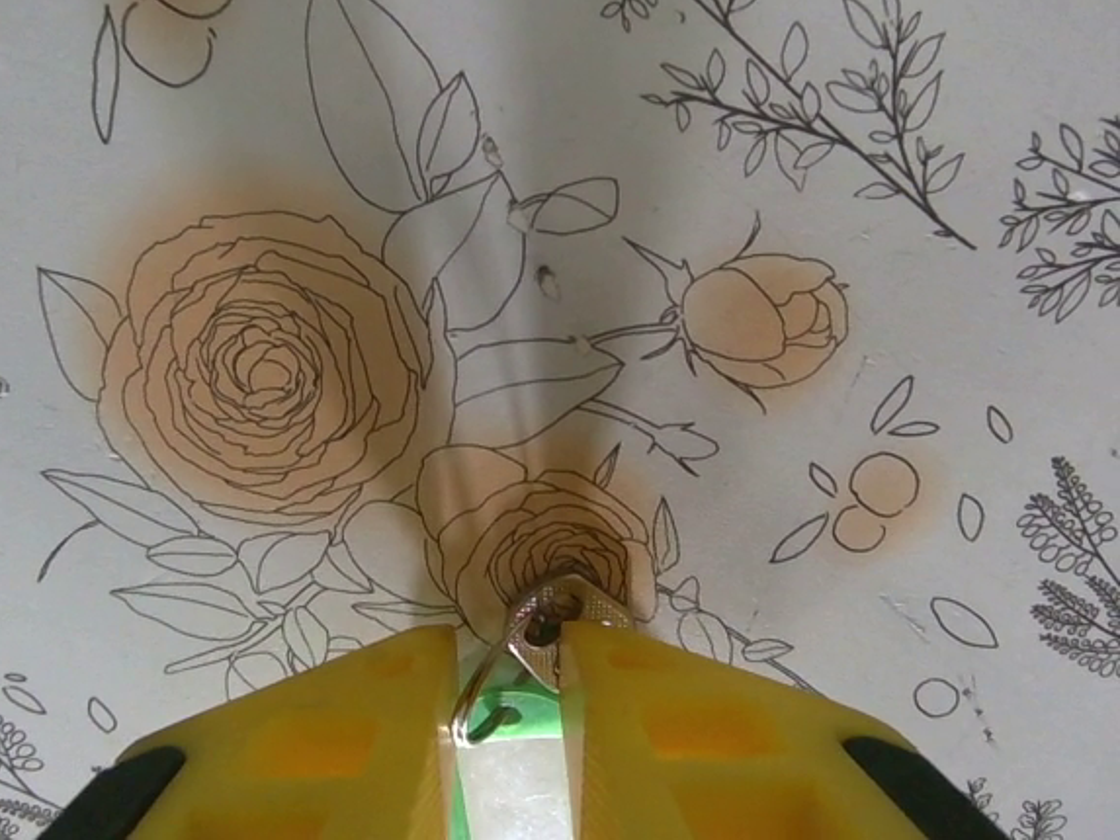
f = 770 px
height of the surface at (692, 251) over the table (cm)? Its height is 0.0 cm.
